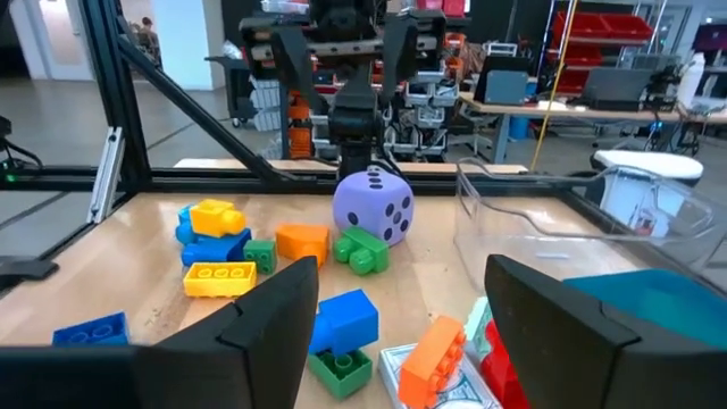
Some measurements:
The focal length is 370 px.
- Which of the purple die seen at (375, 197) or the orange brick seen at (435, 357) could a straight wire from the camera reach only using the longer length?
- The purple die.
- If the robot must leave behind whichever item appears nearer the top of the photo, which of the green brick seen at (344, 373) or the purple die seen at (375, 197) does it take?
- The green brick.
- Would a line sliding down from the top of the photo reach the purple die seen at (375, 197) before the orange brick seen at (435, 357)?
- Yes.
